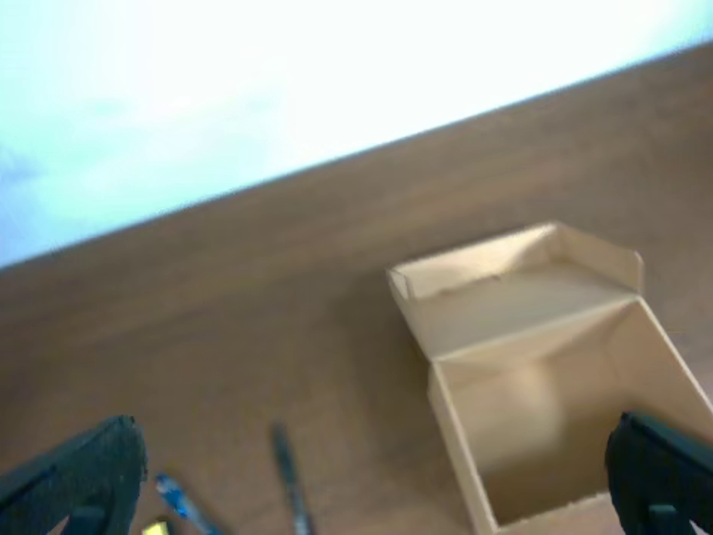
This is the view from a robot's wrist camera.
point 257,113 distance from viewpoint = 562 mm.
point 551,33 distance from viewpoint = 591 mm.
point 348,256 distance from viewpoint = 576 mm.
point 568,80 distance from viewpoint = 667 mm.
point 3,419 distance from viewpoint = 528 mm.
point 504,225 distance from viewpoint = 572 mm.
